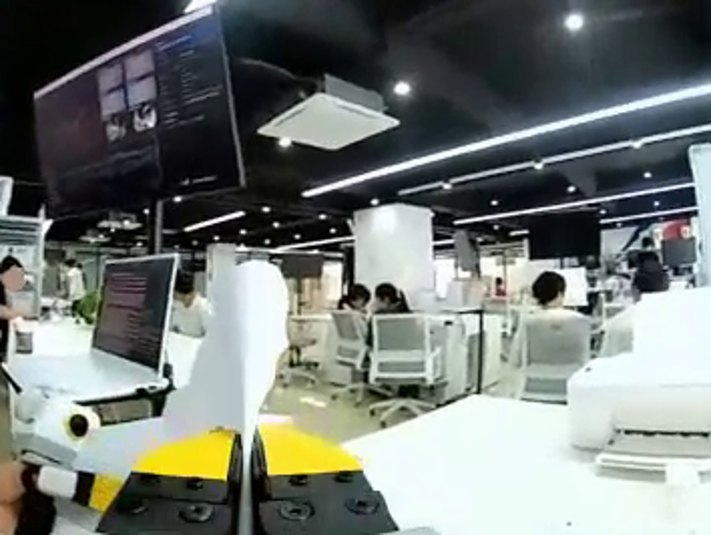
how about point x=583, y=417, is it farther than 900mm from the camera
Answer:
no
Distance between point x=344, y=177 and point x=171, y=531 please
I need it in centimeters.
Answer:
~532.6cm
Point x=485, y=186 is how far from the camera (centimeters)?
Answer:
Its depth is about 590.8cm.
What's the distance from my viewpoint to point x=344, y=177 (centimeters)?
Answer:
Around 525.7cm.
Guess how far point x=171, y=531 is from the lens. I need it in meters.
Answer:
Around 0.061m.
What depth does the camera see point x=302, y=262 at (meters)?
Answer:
Maybe 5.428m.
